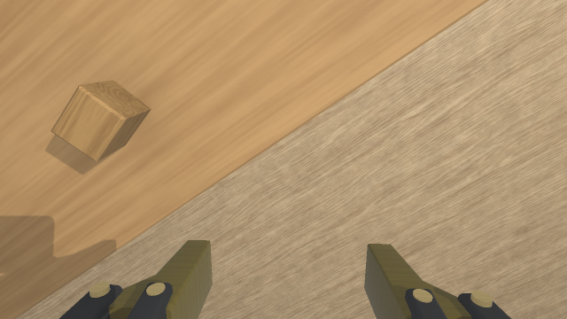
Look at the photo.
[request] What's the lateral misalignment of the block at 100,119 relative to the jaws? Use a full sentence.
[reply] I need to move sideways to line up with the block at 100,119, and the move is 4.2 in to the left.
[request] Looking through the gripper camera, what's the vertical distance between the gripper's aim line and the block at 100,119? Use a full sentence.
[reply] In the tool frame, the up-or-down offset from the tool line to the block at 100,119 is 2.1 in up.
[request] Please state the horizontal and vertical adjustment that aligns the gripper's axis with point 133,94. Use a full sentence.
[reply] The gripper is lined up with point 133,94 once it moves 4.1 in to the left and 2.6 in up.
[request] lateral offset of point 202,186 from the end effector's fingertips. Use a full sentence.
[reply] The lateral move that lines the hand up with point 202,186 is 2.6 in to the left.
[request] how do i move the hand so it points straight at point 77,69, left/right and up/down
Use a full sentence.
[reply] The alignment correction needed for point 77,69 in the end effector's frame is 5.4 in to the left and 3.2 in up.
